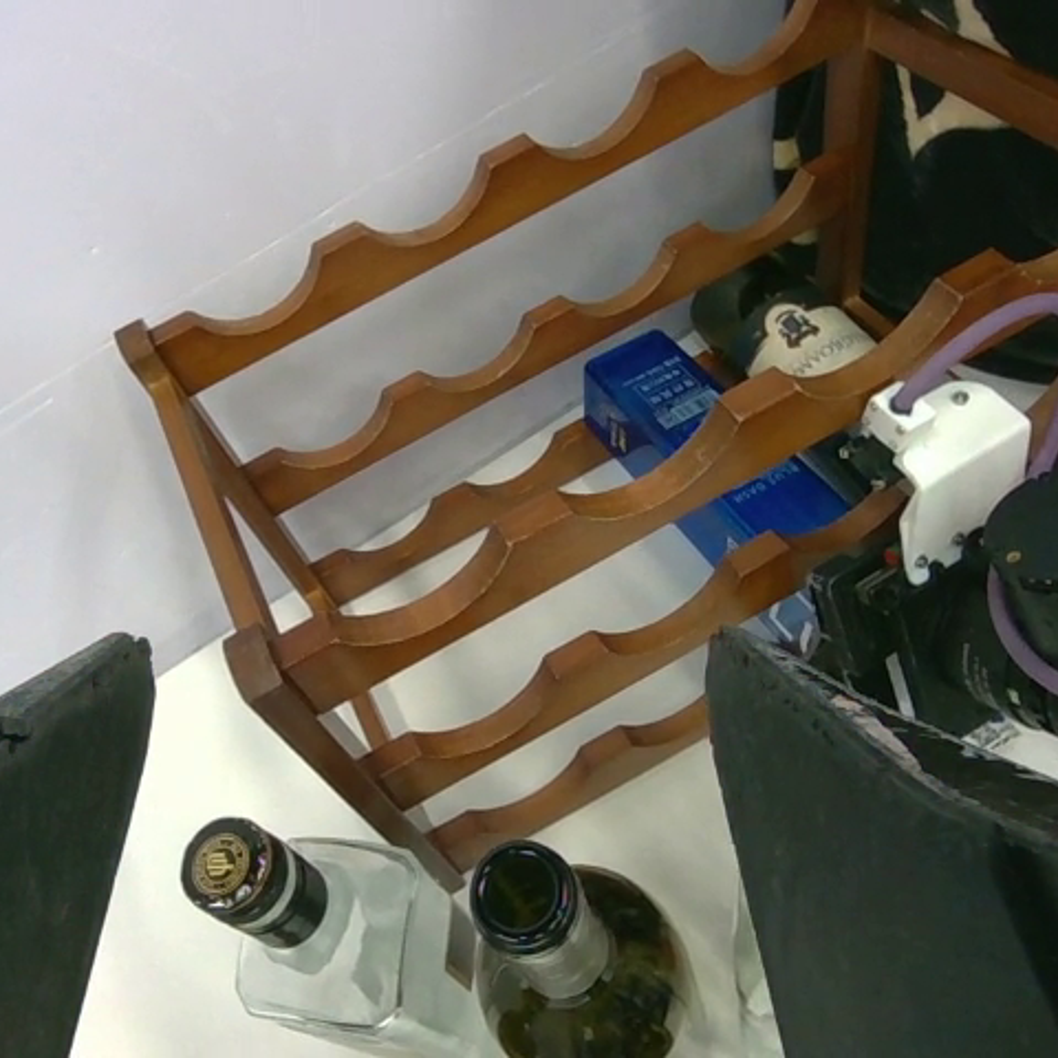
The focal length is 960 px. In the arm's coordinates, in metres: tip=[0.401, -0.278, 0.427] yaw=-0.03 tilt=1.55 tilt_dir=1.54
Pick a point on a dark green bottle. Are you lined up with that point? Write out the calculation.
Dark green bottle: pixel (583, 968)
Spot straight below the gripper: (564, 890)
Error right in the image: about -0.004 m
Error up in the image: about -0.010 m
Image right, in the arm's axes = (cos(yaw), sin(yaw)) = (cos(-0.03), sin(-0.03)) = (1.000, -0.030)
Image up, in the arm's axes = (-sin(yaw), cos(yaw)) = (0.030, 1.000)
Move = error right * image right + error up * image up = -0.004 * (1.000, -0.030) + (-0.010) * (0.030, 1.000) = (-0.004, -0.010) m
New position = tip + move = (0.401, -0.278) + (-0.004, -0.010) = (0.397, -0.288) m
Length of the move = sqrt((-0.004)^2 + (-0.010)^2) = 0.011 m
Lined up (within 0.02 m)? 0.011 < 0.02, so yes
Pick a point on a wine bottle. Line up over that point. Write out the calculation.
Wine bottle: pixel (336, 904)
Spot straight below the gripper: (564, 890)
Error right in the image: about -0.091 m
Error up in the image: about 0.024 m
Image right, in the arm's axes = (cos(yaw), sin(yaw)) = (cos(-0.03), sin(-0.03)) = (1.000, -0.030)
Image up, in the arm's axes = (-sin(yaw), cos(yaw)) = (0.030, 1.000)
Move = error right * image right + error up * image up = -0.091 * (1.000, -0.030) + 0.024 * (0.030, 1.000) = (-0.090, 0.027) m
New position = tip + move = (0.401, -0.278) + (-0.090, 0.027) = (0.311, -0.251) m
Length of the move = sqrt((-0.090)^2 + 0.027^2) = 0.094 m
Lined up before moving (within 0.02 m)? 0.094 >= 0.02, so no
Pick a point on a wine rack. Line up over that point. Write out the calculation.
Wine rack: pixel (309, 666)
Spot straight below the gripper: (564, 890)
Error right in the image: about -0.092 m
Error up in the image: about 0.099 m
Image right, in the arm's axes = (cos(yaw), sin(yaw)) = (cos(-0.03), sin(-0.03)) = (1.000, -0.030)
Image up, in the arm's axes = (-sin(yaw), cos(yaw)) = (0.030, 1.000)
Move = error right * image right + error up * image up = -0.092 * (1.000, -0.030) + 0.099 * (0.030, 1.000) = (-0.089, 0.102) m
New position = tip + move = (0.401, -0.278) + (-0.089, 0.102) = (0.312, -0.176) m
Length of the move = sqrt((-0.089)^2 + 0.102^2) = 0.135 m
Lined up before moving (within 0.02 m)? 0.135 >= 0.02, so no
